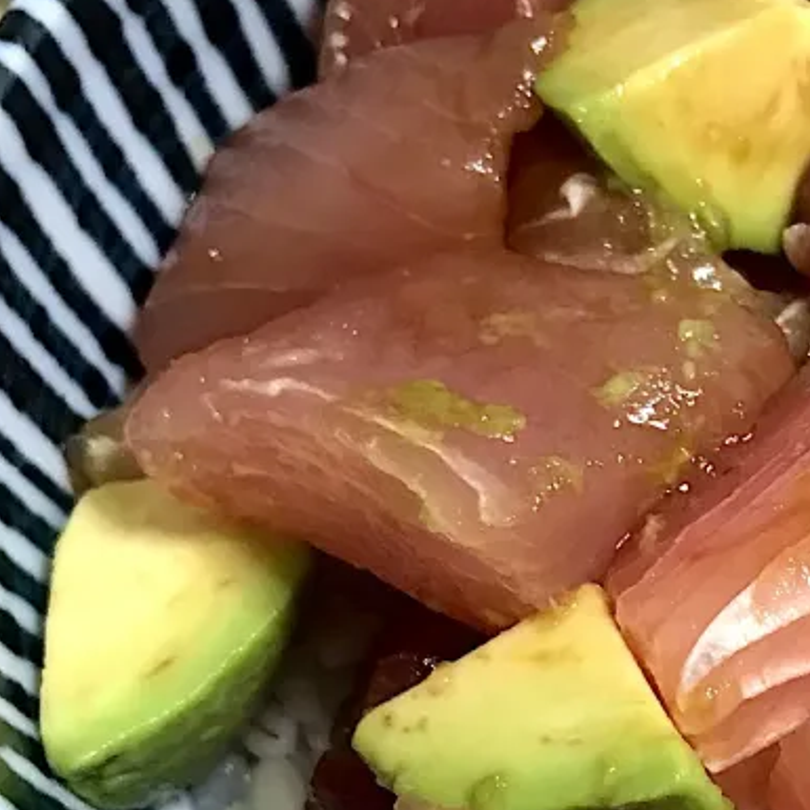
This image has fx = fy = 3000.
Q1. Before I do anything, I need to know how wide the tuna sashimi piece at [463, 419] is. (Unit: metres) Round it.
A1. 0.03 metres

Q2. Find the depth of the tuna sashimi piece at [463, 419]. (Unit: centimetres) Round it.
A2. 23 centimetres

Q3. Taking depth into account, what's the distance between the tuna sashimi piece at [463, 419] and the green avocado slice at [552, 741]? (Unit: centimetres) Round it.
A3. 3 centimetres

